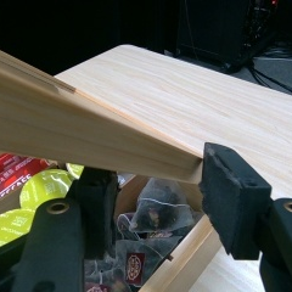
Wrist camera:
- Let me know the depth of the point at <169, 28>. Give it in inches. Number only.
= 68.1
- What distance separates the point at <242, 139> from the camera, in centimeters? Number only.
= 37.3
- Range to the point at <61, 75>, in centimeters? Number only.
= 53.5
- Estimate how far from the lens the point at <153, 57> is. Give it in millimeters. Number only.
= 575
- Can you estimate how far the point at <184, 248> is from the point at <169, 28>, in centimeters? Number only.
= 176.5
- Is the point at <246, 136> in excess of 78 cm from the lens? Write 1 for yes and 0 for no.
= 0
